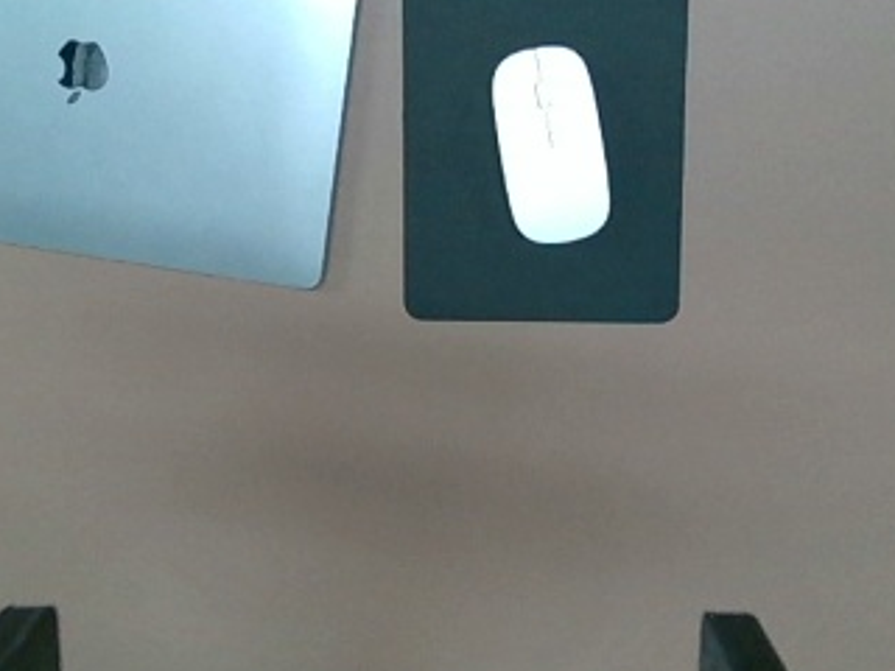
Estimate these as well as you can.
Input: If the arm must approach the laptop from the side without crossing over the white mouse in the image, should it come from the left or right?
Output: Left.
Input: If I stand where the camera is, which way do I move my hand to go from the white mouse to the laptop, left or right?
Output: Left.
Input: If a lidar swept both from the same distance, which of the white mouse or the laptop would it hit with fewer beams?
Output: The white mouse.
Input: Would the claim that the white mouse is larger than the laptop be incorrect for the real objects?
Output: Yes.
